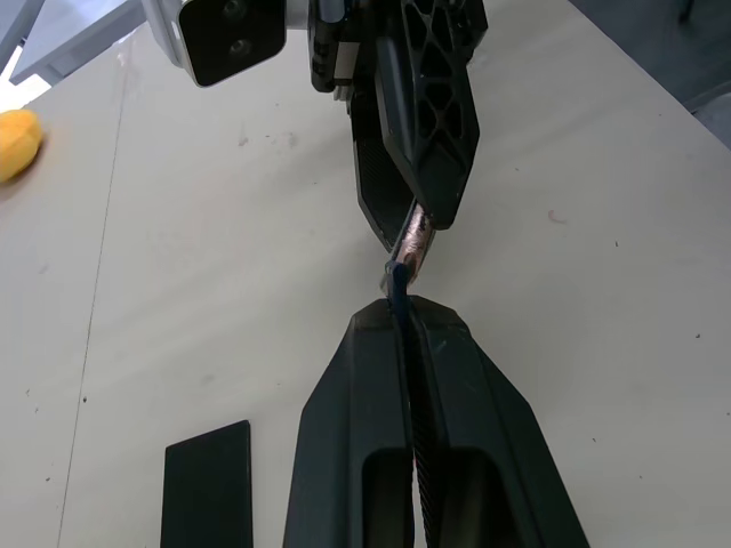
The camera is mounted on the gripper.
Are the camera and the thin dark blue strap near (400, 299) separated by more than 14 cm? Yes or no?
no
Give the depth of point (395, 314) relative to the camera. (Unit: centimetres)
roughly 8.8 cm
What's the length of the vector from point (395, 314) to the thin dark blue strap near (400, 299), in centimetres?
roughly 0.6 cm
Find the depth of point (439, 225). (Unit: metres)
roughly 0.110 m
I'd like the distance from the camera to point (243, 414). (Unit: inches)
roughly 10.7 in
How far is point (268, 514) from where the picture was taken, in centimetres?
roughly 23.0 cm
